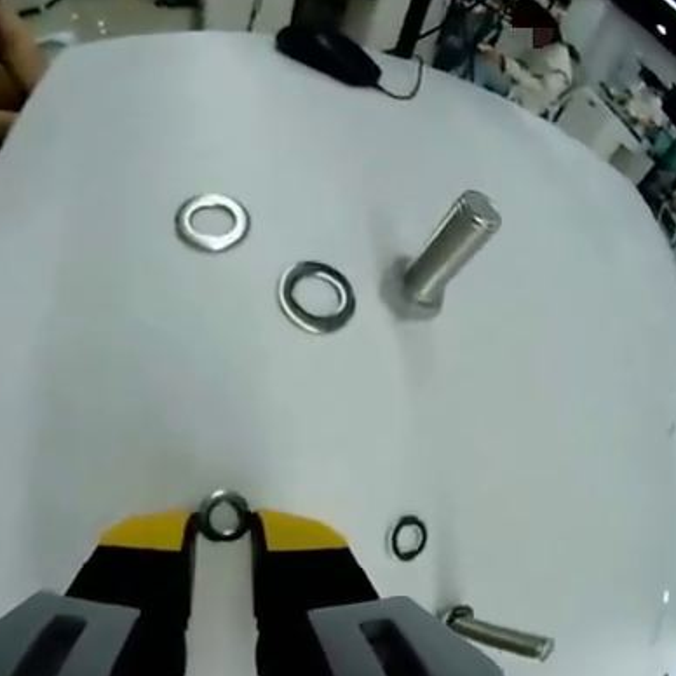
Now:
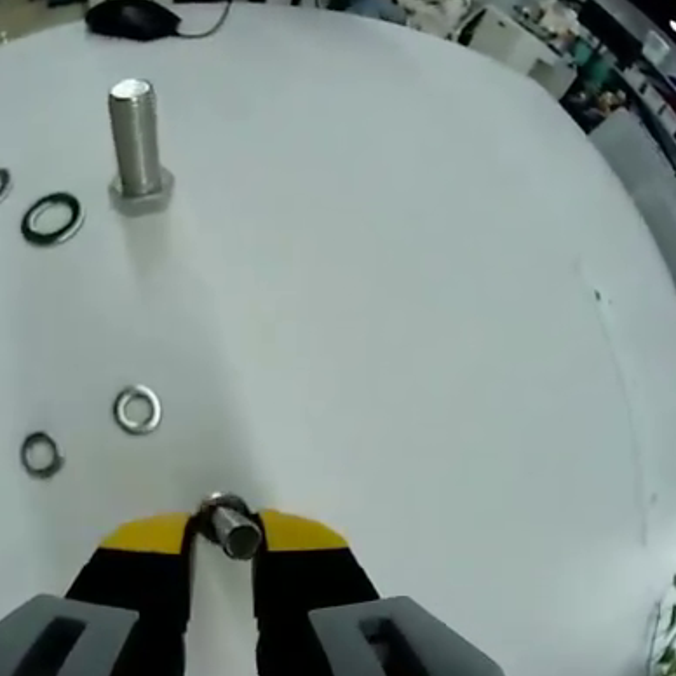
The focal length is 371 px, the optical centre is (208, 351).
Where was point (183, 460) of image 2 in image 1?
[432, 585]
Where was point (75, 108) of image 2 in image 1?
[305, 150]
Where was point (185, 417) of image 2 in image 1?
[441, 546]
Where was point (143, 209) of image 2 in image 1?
[412, 316]
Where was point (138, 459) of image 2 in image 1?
[399, 585]
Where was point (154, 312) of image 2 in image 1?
[427, 441]
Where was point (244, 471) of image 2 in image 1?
[468, 590]
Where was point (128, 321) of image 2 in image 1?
[406, 447]
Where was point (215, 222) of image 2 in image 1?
[470, 347]
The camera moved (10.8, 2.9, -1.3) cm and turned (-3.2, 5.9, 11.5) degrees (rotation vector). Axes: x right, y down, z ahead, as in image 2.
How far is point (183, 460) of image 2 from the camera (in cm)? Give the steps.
Match in image 1: (432, 585)
Lens distortion: too large to triangulate
Depth by eye ≈ 13.8 cm
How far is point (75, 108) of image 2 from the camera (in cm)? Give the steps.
Match in image 1: (305, 150)
Lens distortion: too large to triangulate
Depth by eye ≈ 21.1 cm
